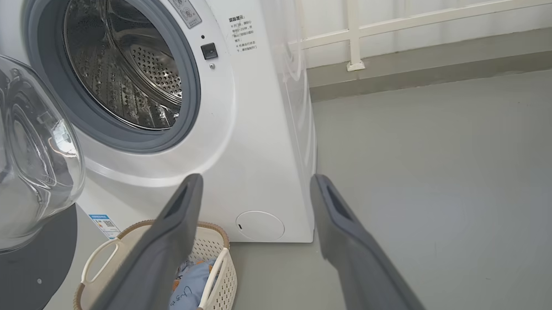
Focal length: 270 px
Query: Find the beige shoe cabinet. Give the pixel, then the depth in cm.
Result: This photo doesn't show any beige shoe cabinet.
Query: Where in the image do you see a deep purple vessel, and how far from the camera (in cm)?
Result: I can't find the deep purple vessel in this picture.
Query: Locate the blue sticker and estimate the distance from the camera (cm).
Result: (104, 224), 67.0 cm
